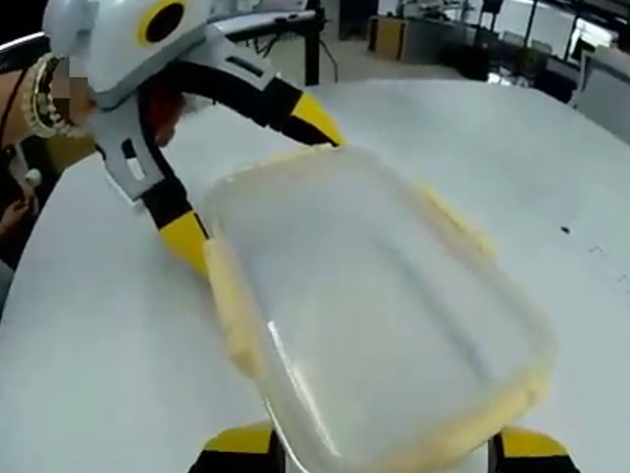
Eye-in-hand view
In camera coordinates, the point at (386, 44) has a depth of 444.2 cm.
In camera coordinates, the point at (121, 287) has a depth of 22.7 cm.
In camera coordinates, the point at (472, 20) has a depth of 380.7 cm.
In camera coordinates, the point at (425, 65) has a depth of 431.3 cm.
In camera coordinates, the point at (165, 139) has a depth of 20.0 cm.
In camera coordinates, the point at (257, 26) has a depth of 46.8 cm.
